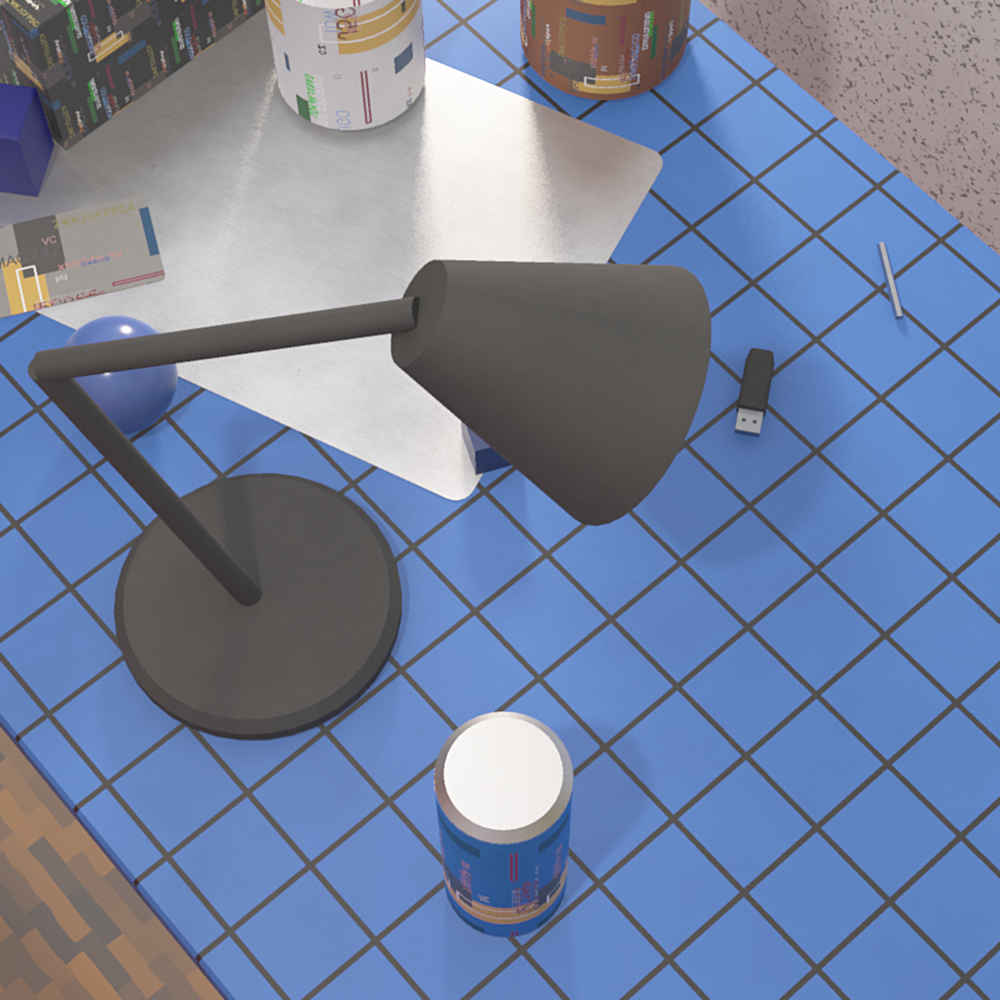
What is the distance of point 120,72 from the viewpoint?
1.101m

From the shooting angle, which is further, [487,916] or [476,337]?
[487,916]

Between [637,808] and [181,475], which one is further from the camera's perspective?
[181,475]

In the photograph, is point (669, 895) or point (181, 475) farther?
point (181, 475)

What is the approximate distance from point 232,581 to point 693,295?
288 millimetres

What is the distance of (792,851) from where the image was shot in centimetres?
93.7

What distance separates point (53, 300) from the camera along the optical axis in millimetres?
1070

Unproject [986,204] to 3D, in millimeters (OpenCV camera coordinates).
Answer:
(335, -203, 1476)

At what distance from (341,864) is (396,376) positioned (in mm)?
248

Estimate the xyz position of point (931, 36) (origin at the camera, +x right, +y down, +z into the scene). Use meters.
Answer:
(0.283, -0.304, 1.408)

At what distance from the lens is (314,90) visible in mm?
1087

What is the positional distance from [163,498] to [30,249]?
25.3 centimetres

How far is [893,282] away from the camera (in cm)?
106.7

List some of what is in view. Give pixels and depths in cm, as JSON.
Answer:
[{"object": "plug", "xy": [754, 391], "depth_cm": 103.2}]

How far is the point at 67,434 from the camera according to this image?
3.399 ft

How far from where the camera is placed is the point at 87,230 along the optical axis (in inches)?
42.88

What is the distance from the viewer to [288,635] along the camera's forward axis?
96.6 centimetres

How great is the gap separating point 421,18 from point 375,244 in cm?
11.6
